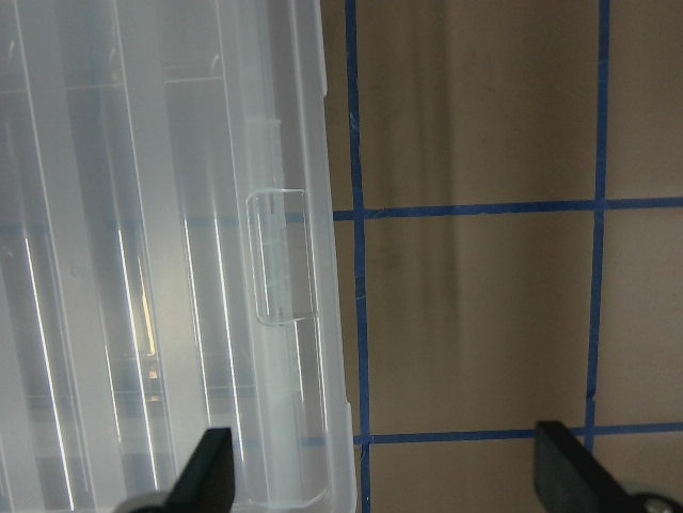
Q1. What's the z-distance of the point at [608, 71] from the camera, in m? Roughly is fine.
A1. 0.46 m.

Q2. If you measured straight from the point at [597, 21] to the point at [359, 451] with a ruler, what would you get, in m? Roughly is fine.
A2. 0.48 m.

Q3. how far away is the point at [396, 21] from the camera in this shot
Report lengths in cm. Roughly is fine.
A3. 46 cm.

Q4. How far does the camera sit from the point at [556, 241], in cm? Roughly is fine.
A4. 49 cm.

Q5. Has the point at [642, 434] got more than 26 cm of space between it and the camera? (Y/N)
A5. Y.

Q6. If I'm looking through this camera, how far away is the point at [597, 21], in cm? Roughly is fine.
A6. 46 cm.

